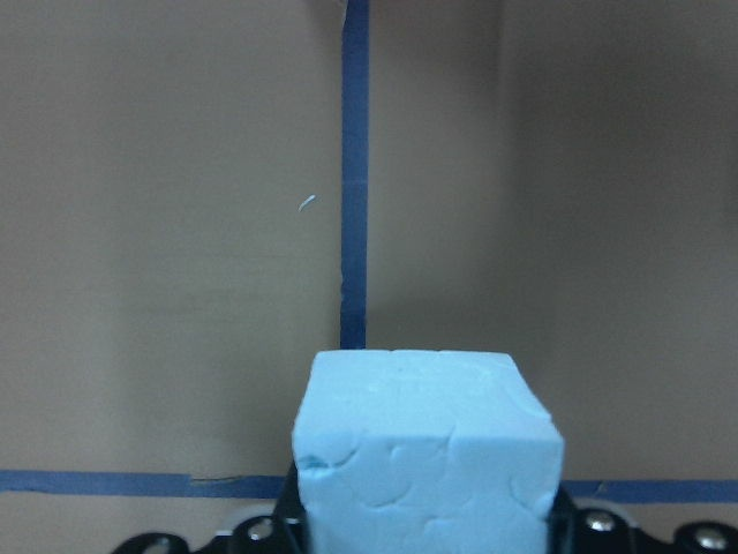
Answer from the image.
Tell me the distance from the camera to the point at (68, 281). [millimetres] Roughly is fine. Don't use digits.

two hundred six millimetres

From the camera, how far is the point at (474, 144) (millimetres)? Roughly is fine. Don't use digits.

two hundred millimetres

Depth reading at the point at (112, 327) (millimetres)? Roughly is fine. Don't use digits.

two hundred eight millimetres

